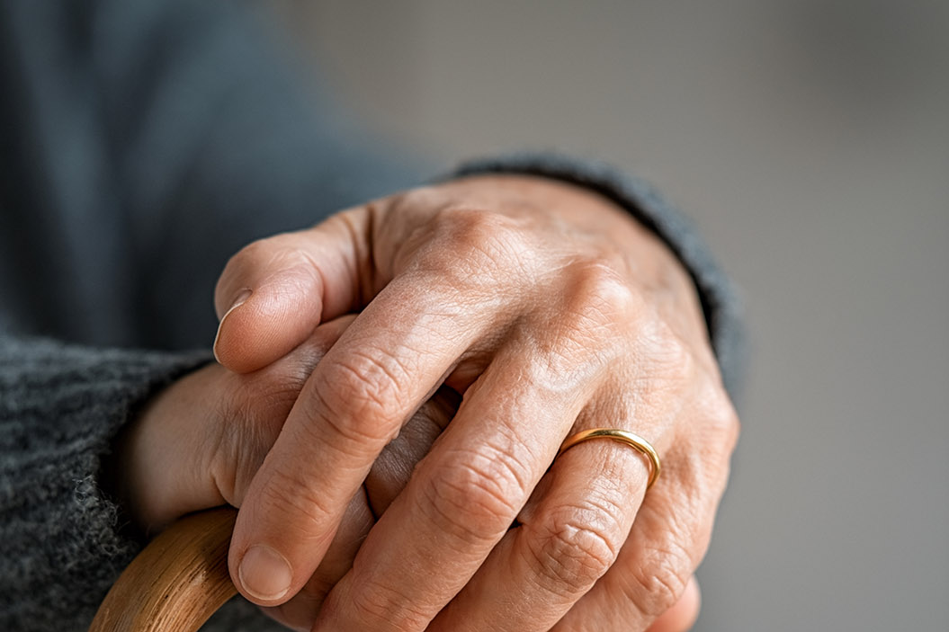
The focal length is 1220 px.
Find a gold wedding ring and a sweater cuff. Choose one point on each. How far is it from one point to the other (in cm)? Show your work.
Gold wedding ring: pixel (627, 440), depth ≈ 26.9 cm
Sweater cuff: pixel (60, 477), depth ≈ 29.9 cm
Difference across the image ≈ 13.2 cm
Depth difference = 29.9 - 26.9 = 3.0 cm
Total distance = √(difference across the image² + depth difference²) = √(13.2² + 3.0²) = 13.5 cm
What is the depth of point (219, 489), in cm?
28.7
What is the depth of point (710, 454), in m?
0.29
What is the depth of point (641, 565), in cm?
27.8
